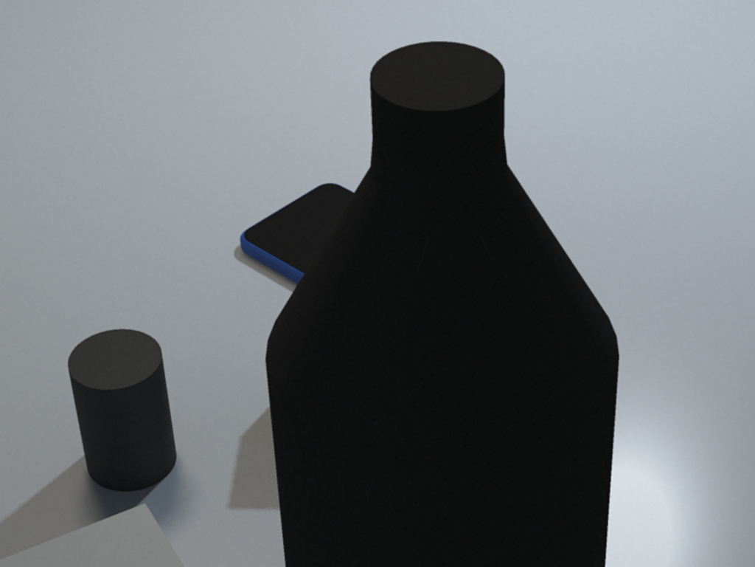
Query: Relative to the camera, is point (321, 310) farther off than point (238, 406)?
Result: No
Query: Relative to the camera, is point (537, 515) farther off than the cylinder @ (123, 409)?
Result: No
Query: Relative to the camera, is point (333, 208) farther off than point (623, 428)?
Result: Yes
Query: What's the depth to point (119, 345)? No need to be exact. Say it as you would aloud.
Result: Seventy-one centimetres
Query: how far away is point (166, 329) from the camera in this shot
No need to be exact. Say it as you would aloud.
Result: Eighty-one centimetres
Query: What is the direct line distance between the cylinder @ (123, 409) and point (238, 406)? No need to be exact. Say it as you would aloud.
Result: Eight centimetres
